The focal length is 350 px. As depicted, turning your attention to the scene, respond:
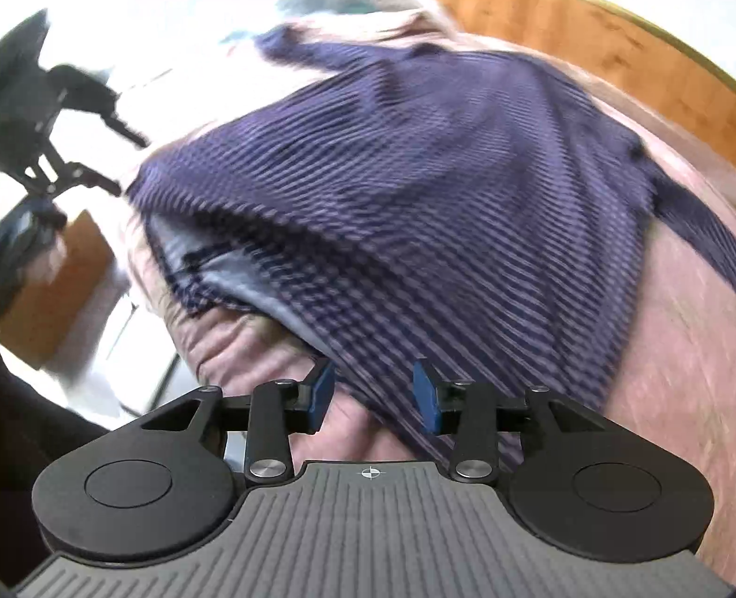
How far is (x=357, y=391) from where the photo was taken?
19.3 centimetres

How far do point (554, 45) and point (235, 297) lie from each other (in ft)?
2.548

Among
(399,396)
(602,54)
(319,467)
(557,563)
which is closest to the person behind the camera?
(557,563)

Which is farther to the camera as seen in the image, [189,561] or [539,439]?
[539,439]

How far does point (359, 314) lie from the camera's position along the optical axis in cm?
21.4

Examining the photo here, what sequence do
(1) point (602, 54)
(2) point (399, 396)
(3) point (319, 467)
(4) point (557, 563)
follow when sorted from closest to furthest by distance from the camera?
(4) point (557, 563) < (3) point (319, 467) < (2) point (399, 396) < (1) point (602, 54)

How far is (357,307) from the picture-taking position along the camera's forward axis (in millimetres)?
216

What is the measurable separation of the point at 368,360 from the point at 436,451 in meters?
0.066

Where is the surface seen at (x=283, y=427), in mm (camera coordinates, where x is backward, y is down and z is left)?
(-75, 30, 20)

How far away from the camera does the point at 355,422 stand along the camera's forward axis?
186 mm

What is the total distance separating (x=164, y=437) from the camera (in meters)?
0.064

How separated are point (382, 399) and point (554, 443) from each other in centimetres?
13.2

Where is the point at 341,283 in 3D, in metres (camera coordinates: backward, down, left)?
(-0.223, -0.010, 0.017)

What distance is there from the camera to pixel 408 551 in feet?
0.135

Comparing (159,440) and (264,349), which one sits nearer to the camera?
(159,440)

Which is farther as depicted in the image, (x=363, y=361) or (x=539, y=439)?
(x=363, y=361)

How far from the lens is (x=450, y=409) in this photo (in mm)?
91

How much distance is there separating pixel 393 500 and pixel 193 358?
211 millimetres

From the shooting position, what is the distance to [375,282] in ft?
0.730

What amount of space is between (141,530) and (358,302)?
185 mm

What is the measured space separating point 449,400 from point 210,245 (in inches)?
8.65

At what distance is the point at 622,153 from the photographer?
37.5 centimetres

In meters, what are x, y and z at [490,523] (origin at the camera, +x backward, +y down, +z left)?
(-0.045, 0.036, -0.020)
